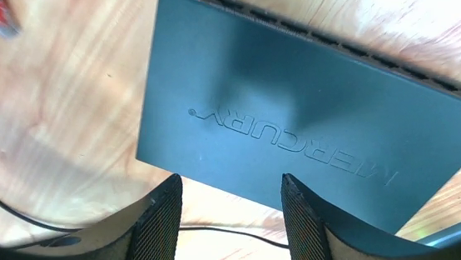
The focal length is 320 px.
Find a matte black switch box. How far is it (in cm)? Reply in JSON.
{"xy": [257, 96], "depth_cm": 15.3}
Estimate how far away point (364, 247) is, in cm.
7.1
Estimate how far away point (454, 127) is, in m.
0.142
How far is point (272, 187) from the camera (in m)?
0.183
